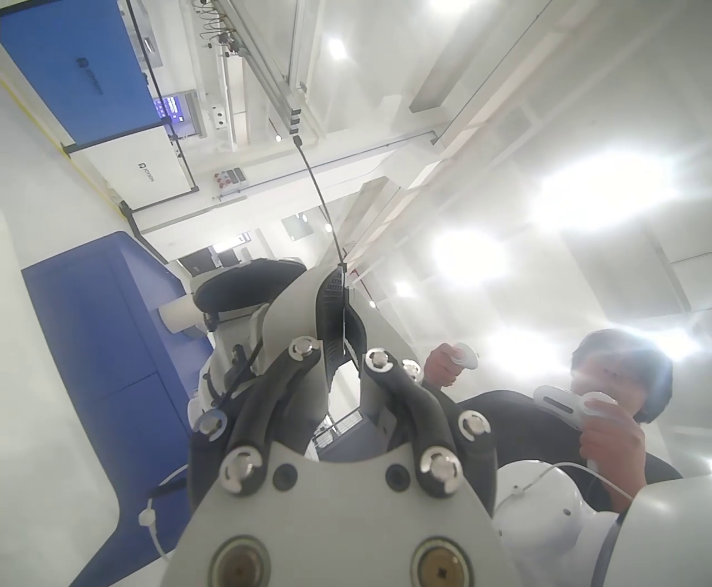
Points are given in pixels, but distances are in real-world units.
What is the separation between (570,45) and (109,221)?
306.44 inches

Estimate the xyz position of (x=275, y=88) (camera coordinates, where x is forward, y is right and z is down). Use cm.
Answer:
(446.5, -122.7, -355.1)

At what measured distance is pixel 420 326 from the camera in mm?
9742

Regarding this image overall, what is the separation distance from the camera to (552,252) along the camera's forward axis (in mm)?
6258

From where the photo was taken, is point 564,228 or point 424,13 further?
point 564,228

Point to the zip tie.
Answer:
(318, 194)

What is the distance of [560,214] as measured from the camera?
233.60 inches

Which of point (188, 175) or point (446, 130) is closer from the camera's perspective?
point (188, 175)

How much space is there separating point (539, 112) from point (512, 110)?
57.8 centimetres

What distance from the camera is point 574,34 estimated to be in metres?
3.921

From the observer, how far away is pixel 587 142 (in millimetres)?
5036

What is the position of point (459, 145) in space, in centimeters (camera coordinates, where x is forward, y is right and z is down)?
(600.3, 260.1, -341.1)

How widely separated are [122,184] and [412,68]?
555.1 cm

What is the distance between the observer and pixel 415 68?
5080 mm

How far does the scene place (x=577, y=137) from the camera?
5.116m

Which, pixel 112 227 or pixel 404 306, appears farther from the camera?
pixel 404 306

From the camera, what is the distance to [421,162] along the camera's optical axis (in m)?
5.728

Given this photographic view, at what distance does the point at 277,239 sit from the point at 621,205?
348.98 inches
